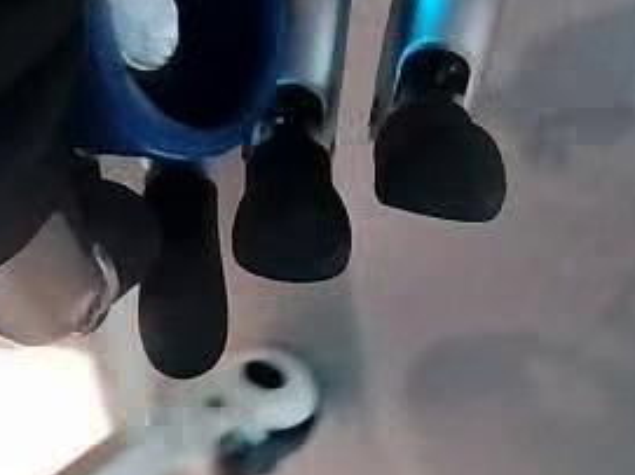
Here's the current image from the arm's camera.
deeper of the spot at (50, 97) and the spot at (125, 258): the spot at (125, 258)
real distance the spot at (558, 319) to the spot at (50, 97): 52.8 centimeters
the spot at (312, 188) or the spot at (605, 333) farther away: the spot at (605, 333)
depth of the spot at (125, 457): 50.4 centimeters
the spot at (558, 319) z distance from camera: 55.1 centimeters
